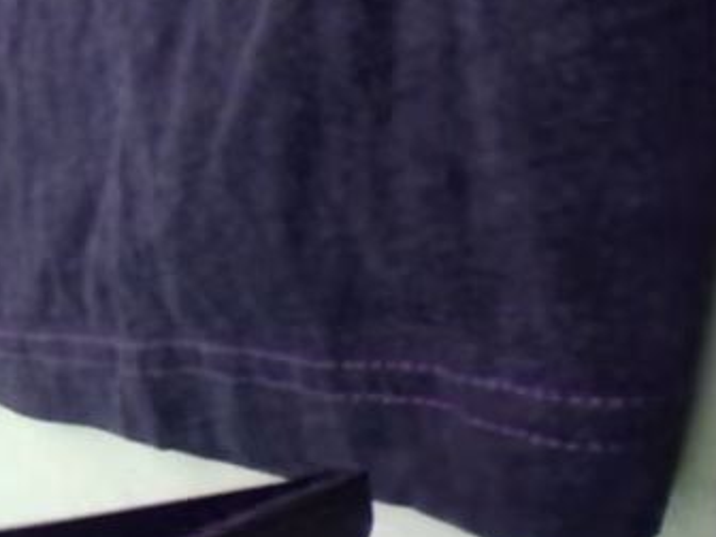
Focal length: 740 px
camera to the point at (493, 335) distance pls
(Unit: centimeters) I'd say 10.4 centimeters.
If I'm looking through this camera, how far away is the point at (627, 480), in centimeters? I'd estimate 9.5 centimeters.
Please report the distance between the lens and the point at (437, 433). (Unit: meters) Estimated at 0.116 meters.
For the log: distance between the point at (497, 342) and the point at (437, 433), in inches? Roughly 0.8 inches in a straight line.
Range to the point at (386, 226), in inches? About 4.4 inches.
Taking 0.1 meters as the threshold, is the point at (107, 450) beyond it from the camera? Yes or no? Yes.
